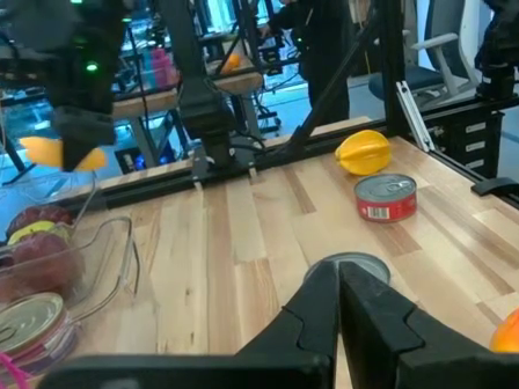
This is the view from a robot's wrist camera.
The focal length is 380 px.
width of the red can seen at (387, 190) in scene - 0.077 m
